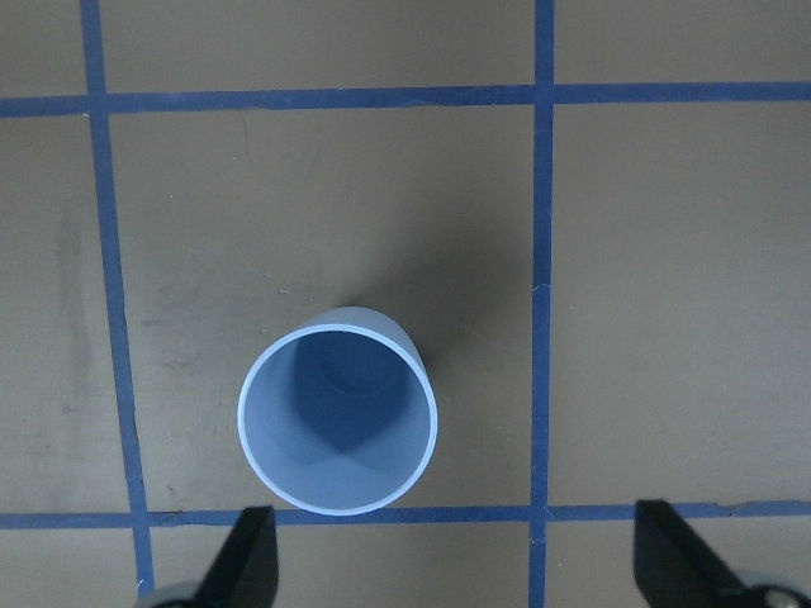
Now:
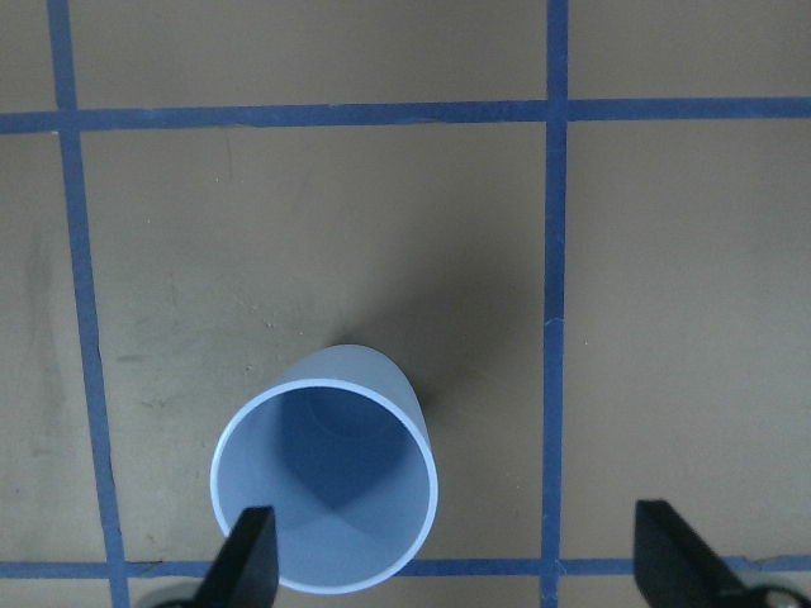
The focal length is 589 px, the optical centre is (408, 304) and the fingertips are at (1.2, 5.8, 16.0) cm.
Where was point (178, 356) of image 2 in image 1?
[197, 321]
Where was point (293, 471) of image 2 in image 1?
[306, 421]
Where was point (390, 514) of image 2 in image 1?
[393, 453]
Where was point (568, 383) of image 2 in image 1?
[555, 344]
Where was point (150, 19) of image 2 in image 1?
[173, 11]
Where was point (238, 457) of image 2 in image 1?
[259, 400]
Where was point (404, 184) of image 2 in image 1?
[405, 161]
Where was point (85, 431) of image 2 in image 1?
[111, 390]
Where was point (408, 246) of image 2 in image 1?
[408, 218]
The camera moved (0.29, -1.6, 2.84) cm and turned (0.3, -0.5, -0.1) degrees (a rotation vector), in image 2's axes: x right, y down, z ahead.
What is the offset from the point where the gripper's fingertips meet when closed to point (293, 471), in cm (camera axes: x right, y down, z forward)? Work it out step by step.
Same point in image 1: (306, 421)
Lens distortion: small
Without the rotation = (306, 421) rotated by (-0.3, 0.5, 0.1) degrees = (311, 424)
Shift in y = 424 − 471 = -47 px
Pixels from centre = 424 − 304 = 120 px
Depth = (focal length × move down − pixels from centre × move ahead) / shift = (589 × (-1.6) − 120 × 2.84) / (-47) = (-942.4 − 340.8) / (-47) = -1283.2 / (-47) = 27.3 cm
Right of the camera = (x − centre x) × depth / focal length = (293 − 408) × 27.3 / 589 = -5.3 cm
Down from the camera = (y − centre y) × depth / focal length = (471 − 304) × 27.3 / 589 = 7.7 cm
Offset = (right, down, depth) − fingertips = (-5.3, 7.7, 27.3) − (1.2, 5.8, 16.0) = (-6.5, 1.9, 11.3) cm
If I closed now, would that point be between the fingertips? no
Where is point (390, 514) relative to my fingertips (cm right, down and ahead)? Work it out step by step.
Same point in image 1: (393, 453)
Lens distortion: small
Without the rotation = (393, 453) rotated by (-0.3, 0.5, 0.1) degrees = (398, 456)
Shift in y = 456 − 514 = -58 px
Pixels from centre = 456 − 304 = 152 px
Depth = (focal length × move down − pixels from centre × move ahead) / shift = (589 × (-1.6) − 152 × 2.84) / (-58) = (-942.4 − 431.68) / (-58) = -1374.08 / (-58) = 23.7 cm
Right of the camera = (x − centre x) × depth / focal length = (390 − 408) × 23.7 / 589 = -0.7 cm
Down from the camera = (y − centre y) × depth / focal length = (514 − 304) × 23.7 / 589 = 8.4 cm
Offset = (right, down, depth) − fingertips = (-0.7, 8.4, 23.7) − (1.2, 5.8, 16.0) = (-1.9, 2.6, 7.7) cm
If I closed now, would that point be between the fingertips? no
